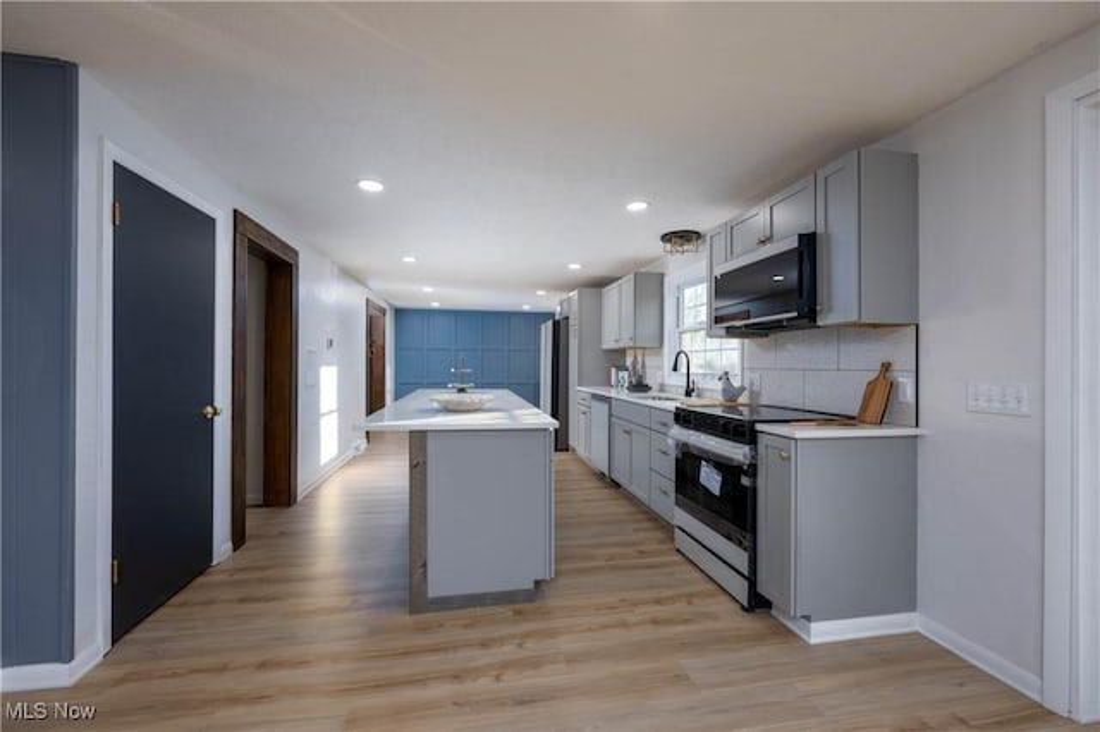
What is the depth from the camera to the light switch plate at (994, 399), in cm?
182.9
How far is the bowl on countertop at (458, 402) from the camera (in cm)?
276.8
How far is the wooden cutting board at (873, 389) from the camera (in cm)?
231.4
